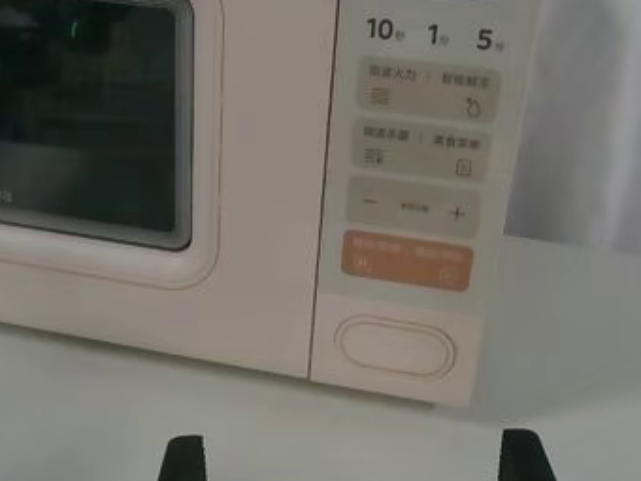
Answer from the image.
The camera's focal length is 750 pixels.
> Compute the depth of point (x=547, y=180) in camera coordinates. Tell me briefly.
In this image, the depth of point (x=547, y=180) is roughly 659 mm.
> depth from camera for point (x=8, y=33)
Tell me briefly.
Seen from the camera, point (x=8, y=33) lies at a depth of 337 mm.
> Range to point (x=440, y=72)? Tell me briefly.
The depth of point (x=440, y=72) is 303 mm.
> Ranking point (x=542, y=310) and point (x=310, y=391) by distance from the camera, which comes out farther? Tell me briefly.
Comparing how far point (x=542, y=310) and point (x=310, y=391) are from the camera, the farther is point (x=542, y=310).
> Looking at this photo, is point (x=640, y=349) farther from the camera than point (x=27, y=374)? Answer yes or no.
yes
